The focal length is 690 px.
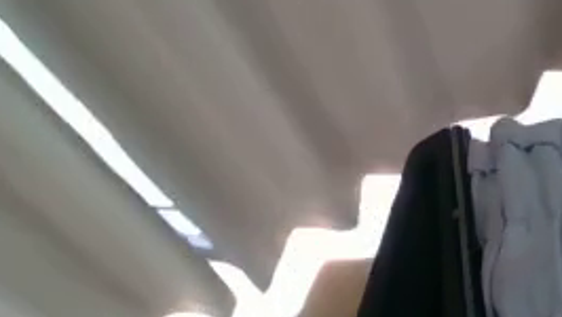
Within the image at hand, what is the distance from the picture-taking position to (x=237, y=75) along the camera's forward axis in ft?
3.207

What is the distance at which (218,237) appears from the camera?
114.9cm

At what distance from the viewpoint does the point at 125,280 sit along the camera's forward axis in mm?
1183

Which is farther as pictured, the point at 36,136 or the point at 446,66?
the point at 446,66

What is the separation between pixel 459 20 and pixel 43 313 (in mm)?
767

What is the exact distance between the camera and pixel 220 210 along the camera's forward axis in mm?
1121

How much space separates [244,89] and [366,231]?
1.325 feet

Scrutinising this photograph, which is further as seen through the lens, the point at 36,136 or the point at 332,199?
the point at 332,199

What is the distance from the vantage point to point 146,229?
1078 mm

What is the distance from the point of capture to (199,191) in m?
1.084

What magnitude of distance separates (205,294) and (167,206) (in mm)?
217

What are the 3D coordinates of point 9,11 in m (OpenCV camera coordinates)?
(-0.279, -0.154, 0.815)

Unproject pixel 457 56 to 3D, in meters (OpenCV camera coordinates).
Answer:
(0.286, -0.167, 1.105)

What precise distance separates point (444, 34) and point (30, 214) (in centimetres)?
64.7

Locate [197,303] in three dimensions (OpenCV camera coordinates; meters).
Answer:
(-0.135, 0.248, 1.228)

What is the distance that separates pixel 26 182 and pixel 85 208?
0.083 m

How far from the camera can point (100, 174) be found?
99.0 centimetres

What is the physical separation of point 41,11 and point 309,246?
2.041ft

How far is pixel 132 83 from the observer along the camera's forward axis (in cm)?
94.0

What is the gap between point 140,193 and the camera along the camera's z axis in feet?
3.412
